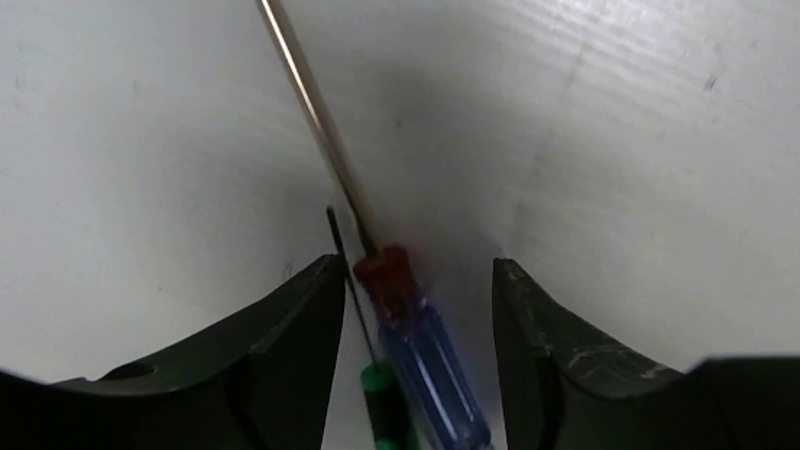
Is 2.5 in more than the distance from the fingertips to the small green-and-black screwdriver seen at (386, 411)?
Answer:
yes
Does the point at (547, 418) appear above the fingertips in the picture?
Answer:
no
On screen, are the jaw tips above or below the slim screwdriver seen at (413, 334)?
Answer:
above
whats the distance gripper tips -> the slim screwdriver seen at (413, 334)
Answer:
1.8 cm
